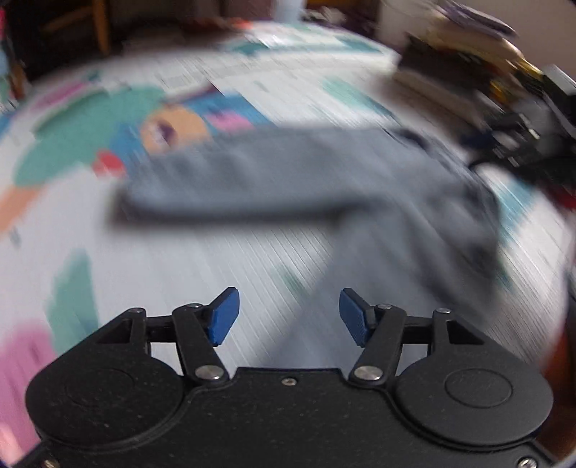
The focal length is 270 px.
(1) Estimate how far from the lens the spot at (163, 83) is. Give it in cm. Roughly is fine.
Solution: 47
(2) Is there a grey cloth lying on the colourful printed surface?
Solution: Yes, there is.
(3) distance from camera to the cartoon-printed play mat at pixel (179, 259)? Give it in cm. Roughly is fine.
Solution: 23
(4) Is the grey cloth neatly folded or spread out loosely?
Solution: The grey cloth is spread out loosely.
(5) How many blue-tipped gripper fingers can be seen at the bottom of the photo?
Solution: There are two blue-tipped gripper fingers.
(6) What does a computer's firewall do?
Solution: It monitors network traffic and blocks connections that aren't allowed.
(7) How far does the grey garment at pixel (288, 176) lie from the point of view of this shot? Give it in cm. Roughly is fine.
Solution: 29
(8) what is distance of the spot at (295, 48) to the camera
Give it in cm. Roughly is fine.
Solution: 71
